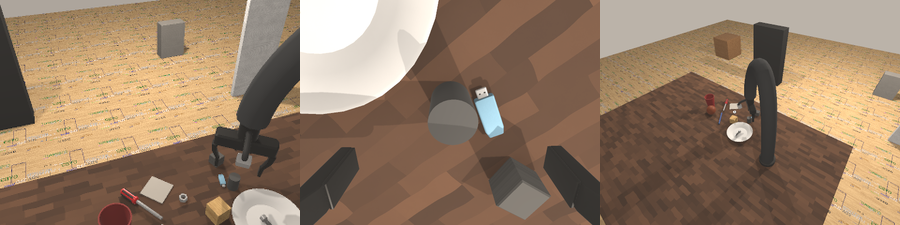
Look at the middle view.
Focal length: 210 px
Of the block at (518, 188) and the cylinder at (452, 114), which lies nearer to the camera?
the cylinder
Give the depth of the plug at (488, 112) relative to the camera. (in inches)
6.0in
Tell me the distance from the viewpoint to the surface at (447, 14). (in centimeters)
13.2cm
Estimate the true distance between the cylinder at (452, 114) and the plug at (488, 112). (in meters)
0.045m
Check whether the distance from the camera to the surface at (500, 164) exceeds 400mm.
no
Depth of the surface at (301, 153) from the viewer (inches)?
6.7in
